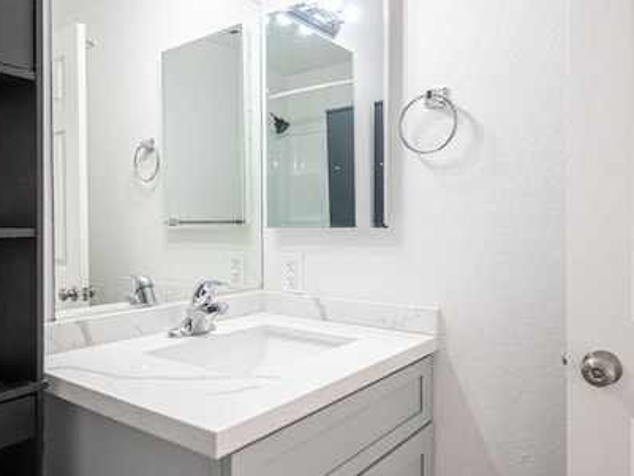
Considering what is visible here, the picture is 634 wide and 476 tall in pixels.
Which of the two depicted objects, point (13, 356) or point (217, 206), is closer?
point (13, 356)

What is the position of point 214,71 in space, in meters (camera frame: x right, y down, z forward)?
(-0.36, -0.58, 1.76)

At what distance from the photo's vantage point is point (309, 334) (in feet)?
5.14

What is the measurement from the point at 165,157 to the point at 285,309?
67cm

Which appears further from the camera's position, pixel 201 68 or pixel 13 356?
pixel 201 68

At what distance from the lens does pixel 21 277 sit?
100 cm

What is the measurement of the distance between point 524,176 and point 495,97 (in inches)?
8.9

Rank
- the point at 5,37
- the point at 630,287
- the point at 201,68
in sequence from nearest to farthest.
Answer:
the point at 5,37 < the point at 630,287 < the point at 201,68

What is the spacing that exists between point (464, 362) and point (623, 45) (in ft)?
2.82

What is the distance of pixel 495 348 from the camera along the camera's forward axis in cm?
146

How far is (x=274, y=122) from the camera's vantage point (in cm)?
181

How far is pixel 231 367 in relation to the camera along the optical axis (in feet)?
4.91

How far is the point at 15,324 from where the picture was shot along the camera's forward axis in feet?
3.34

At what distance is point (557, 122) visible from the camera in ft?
4.49

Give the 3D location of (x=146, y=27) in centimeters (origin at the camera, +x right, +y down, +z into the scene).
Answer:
(-52, -64, 151)

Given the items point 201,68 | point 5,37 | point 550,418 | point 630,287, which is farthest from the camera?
point 201,68

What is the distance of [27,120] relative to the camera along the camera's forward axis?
3.24ft

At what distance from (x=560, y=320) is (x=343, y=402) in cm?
62

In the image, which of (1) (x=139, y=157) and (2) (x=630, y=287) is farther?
(1) (x=139, y=157)

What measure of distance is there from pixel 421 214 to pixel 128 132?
35.0 inches

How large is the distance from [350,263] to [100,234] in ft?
2.55

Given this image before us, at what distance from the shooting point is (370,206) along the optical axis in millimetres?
1610

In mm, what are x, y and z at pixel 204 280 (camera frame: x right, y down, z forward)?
(-371, 139, 1661)
